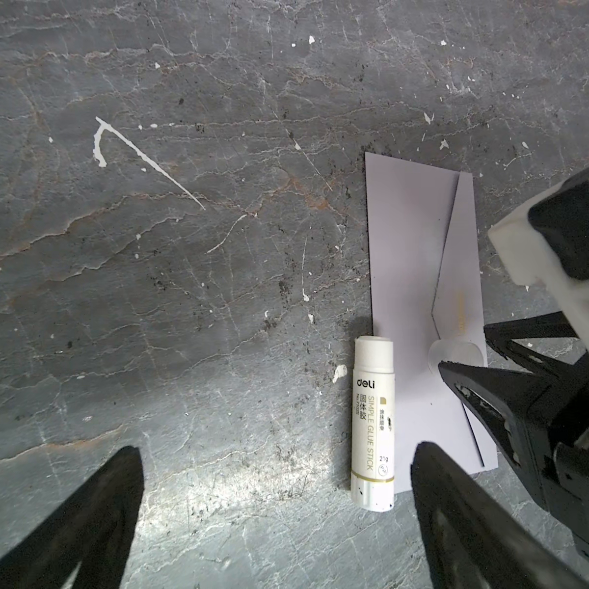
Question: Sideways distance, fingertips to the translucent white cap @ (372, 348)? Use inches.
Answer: Right 2.3 inches

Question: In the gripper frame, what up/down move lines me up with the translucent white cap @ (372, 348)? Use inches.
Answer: Down 1.5 inches

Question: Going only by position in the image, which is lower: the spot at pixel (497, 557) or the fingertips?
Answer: The spot at pixel (497, 557)

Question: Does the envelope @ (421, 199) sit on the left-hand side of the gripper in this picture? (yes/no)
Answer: No

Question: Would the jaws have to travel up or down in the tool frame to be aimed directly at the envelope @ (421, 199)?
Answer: Up

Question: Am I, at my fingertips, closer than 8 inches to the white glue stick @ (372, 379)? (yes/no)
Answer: Yes

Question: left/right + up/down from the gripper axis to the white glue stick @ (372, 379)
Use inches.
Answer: Right 2.3 inches, down 2.0 inches

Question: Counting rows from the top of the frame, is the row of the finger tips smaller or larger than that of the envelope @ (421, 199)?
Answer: Larger

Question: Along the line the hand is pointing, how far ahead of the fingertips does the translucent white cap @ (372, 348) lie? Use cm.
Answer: About 10.0 centimeters

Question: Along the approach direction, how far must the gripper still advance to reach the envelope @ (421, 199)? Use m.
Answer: About 0.188 meters

